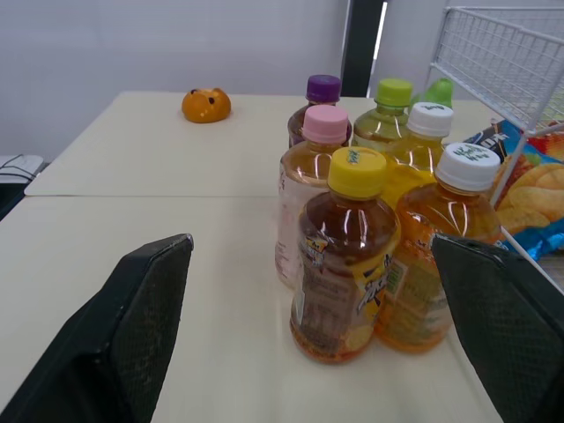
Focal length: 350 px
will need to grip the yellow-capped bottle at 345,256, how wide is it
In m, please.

0.055

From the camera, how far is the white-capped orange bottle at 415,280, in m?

0.217

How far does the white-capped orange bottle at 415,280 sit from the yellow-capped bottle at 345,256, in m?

0.056

